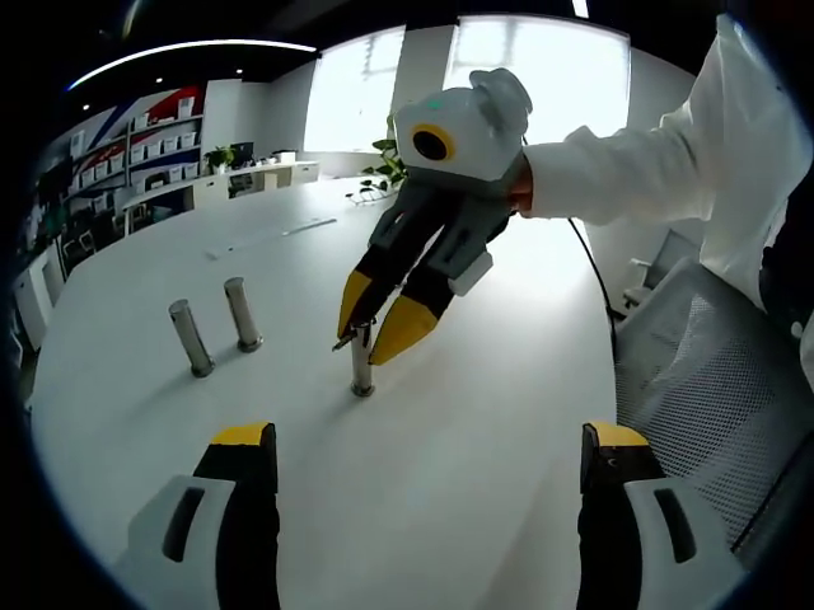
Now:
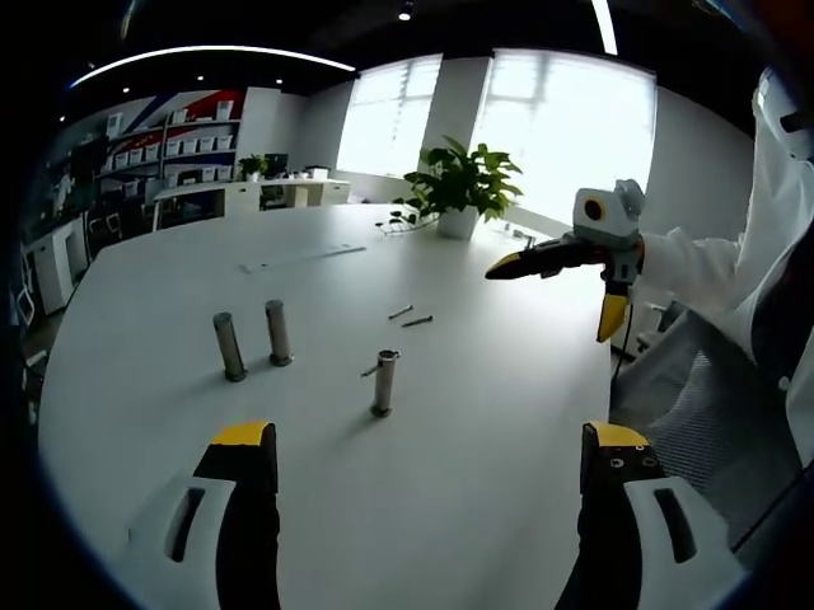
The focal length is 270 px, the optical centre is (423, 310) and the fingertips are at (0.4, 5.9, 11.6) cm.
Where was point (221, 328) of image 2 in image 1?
[180, 319]
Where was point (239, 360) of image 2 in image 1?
[204, 352]
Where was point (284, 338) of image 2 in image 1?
[248, 320]
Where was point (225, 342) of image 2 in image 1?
[185, 334]
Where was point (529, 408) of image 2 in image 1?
[525, 372]
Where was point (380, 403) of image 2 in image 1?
[361, 381]
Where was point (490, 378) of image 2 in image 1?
[478, 340]
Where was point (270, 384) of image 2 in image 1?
[240, 374]
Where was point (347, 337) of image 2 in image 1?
[319, 311]
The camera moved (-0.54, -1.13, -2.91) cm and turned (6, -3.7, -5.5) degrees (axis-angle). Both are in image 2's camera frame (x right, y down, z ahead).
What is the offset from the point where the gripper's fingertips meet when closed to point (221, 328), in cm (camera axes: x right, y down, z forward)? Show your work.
Same point in image 1: (180, 319)
Lens distortion: too large to triangulate
Depth: about 18.1 cm
Right of the camera: about -17.1 cm
Down from the camera: about 1.5 cm
Offset = (right, down, depth) - fingertips = (-17.1, 1.5, 18.1) - (0.4, 5.9, 11.6) = (-17.5, -4.4, 6.5) cm
Between the fingers? no
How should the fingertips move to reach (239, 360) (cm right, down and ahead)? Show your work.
Same point in image 1: (204, 352)
Lens distortion: too large to triangulate
Depth: about 20.7 cm
Right of the camera: about -17.2 cm
Down from the camera: about 4.7 cm
Offset = (right, down, depth) - fingertips = (-17.2, 4.7, 20.7) - (0.4, 5.9, 11.6) = (-17.6, -1.2, 9.1) cm
Between the fingers? no
